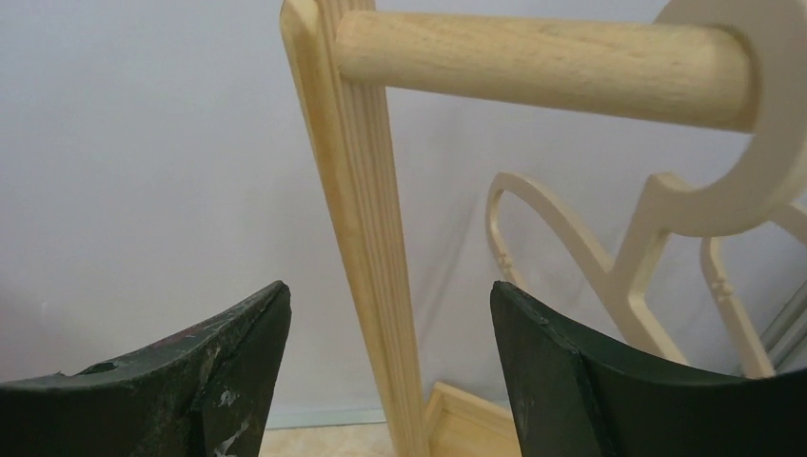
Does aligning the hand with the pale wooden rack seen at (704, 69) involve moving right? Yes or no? Yes
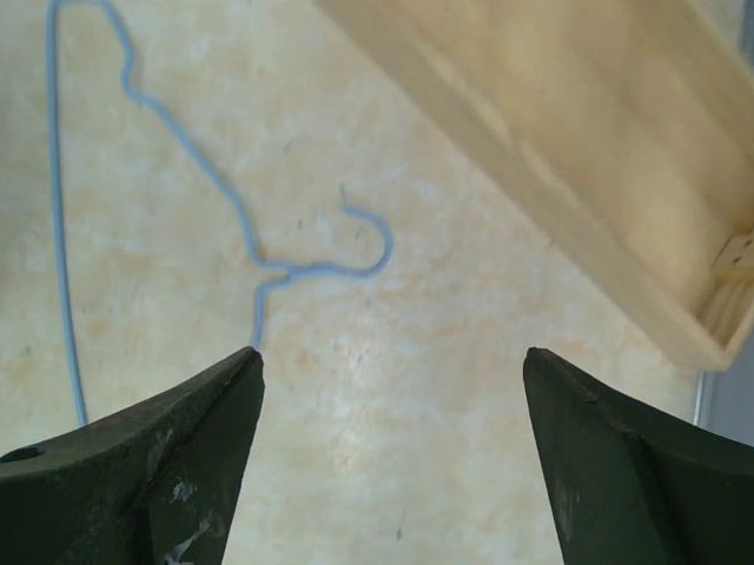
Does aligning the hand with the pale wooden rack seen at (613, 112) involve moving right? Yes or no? Yes
